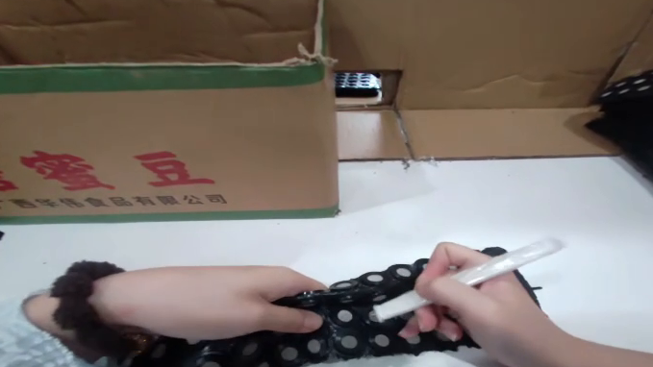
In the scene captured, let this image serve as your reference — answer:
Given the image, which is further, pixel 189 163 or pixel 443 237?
pixel 189 163

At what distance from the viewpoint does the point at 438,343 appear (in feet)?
0.546

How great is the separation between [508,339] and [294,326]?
0.385 feet

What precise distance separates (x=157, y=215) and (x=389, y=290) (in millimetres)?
237

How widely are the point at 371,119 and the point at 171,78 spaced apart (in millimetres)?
341

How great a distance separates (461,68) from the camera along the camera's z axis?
48.1 cm

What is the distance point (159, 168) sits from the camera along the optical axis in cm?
26.6

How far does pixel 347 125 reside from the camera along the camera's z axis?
19.53 inches

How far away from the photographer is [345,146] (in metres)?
0.441

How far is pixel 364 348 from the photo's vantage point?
159mm

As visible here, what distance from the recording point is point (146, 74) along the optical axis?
0.209 meters

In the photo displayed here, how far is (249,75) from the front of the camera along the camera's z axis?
0.668 feet

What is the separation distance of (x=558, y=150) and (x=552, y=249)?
0.331m

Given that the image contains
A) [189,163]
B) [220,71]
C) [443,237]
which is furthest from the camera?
[189,163]

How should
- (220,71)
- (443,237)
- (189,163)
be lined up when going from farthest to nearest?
(189,163) → (443,237) → (220,71)

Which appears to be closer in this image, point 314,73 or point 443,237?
point 314,73

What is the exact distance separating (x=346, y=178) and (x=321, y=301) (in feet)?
0.748

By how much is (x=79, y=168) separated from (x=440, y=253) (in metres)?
0.282

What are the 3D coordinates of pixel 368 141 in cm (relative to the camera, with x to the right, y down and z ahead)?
(6.1, -7.3, 44.9)

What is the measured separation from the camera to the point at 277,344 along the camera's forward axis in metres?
0.172

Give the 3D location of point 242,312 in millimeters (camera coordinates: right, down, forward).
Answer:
(-41, 82, 137)

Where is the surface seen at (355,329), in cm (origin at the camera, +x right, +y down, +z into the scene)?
(1.7, 12.3, 17.1)
